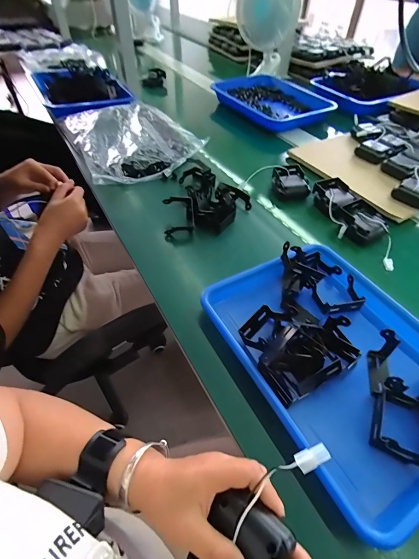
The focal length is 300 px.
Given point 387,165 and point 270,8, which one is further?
point 270,8

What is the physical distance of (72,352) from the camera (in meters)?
0.609

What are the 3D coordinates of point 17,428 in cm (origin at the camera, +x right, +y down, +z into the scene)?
(-19.8, 15.4, 30.8)

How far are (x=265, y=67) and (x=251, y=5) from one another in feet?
0.648

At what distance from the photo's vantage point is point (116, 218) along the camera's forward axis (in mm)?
629

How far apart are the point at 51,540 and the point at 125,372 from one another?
3.403 feet

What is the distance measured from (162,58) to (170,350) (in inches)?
79.28

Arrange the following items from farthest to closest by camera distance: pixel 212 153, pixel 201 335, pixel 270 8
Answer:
pixel 212 153 → pixel 270 8 → pixel 201 335

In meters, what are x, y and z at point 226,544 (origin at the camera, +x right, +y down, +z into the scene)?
(0.013, 0.210, 0.236)

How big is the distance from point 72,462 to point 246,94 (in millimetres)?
1143

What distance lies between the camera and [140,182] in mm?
687

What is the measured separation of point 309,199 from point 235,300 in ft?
1.119

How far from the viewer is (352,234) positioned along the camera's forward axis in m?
0.569

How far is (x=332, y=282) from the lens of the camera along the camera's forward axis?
491 millimetres

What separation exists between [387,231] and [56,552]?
633mm

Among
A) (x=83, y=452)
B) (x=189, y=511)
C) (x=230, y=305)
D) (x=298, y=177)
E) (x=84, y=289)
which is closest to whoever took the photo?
(x=189, y=511)

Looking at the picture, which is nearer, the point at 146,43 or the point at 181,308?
the point at 181,308

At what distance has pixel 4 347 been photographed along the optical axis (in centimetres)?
57.9

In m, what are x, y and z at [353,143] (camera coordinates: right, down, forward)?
(0.390, -0.366, 0.807)

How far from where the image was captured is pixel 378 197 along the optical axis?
650 millimetres

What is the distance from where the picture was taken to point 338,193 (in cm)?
62.6

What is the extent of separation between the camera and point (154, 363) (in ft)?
4.055

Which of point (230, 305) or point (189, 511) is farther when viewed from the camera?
point (230, 305)
